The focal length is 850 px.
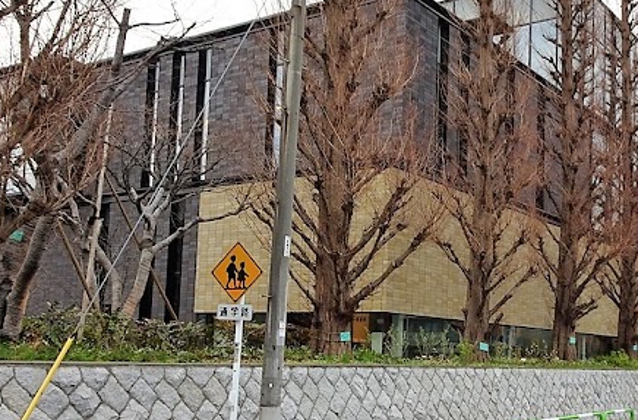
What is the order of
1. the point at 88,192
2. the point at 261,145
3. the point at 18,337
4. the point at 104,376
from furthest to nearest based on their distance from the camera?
1. the point at 88,192
2. the point at 261,145
3. the point at 18,337
4. the point at 104,376

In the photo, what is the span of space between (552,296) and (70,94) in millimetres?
28502

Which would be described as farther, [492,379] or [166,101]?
[166,101]

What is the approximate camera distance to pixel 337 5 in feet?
57.5

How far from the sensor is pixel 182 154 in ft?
90.2

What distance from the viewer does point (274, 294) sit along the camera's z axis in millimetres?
10923

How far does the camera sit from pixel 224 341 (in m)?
16.3

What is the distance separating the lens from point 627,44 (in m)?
29.1

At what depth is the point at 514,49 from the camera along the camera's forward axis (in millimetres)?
23965

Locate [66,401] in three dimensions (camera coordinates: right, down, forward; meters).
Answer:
(-2.65, 2.03, 9.25)

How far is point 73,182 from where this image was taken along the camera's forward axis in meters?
15.6

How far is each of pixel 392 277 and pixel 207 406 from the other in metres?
15.7

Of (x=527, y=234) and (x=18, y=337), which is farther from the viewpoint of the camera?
(x=527, y=234)

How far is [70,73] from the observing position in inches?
409

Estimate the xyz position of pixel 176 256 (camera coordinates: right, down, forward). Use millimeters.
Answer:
(-5496, 1827, 33635)

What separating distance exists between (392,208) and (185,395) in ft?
25.6

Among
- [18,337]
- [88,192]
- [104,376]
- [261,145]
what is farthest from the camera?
[88,192]

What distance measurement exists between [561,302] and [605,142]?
6147 millimetres

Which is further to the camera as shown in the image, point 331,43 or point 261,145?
point 261,145

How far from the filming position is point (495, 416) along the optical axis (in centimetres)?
1729

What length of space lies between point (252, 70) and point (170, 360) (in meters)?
17.0

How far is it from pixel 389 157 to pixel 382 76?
5.88 feet

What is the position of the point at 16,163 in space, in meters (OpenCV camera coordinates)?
(-3.41, -0.53, 10.02)
